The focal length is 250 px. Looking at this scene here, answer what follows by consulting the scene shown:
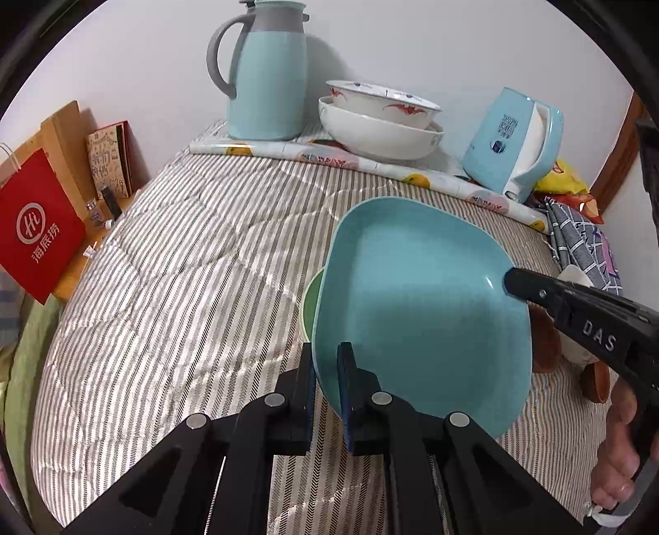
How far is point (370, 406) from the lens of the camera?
0.242ft

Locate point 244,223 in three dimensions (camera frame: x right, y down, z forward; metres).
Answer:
(-0.081, -0.062, 0.238)

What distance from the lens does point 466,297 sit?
0.155 metres

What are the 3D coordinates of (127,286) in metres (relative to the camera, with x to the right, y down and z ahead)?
(-0.182, 0.000, 0.181)

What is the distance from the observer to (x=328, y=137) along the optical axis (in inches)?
14.61

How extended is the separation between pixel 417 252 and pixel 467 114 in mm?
437

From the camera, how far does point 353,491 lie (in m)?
0.122

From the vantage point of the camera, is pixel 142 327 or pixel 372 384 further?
pixel 142 327

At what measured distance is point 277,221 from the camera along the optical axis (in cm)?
24.5

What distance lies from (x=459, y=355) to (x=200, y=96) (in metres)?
0.603

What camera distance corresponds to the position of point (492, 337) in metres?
0.144

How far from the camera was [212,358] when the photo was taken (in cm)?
16.2

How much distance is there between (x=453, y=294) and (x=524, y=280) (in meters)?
0.053

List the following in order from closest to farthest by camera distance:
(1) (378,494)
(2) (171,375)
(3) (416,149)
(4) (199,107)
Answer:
(1) (378,494)
(2) (171,375)
(3) (416,149)
(4) (199,107)

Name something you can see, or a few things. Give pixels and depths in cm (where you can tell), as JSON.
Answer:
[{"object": "square teal plate", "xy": [420, 313], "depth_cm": 14.9}, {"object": "striped bed", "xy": [185, 288], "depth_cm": 18.9}, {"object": "green dish", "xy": [311, 305]}]

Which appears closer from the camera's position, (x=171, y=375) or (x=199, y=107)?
(x=171, y=375)

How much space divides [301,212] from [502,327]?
0.705 ft

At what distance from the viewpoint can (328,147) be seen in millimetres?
317
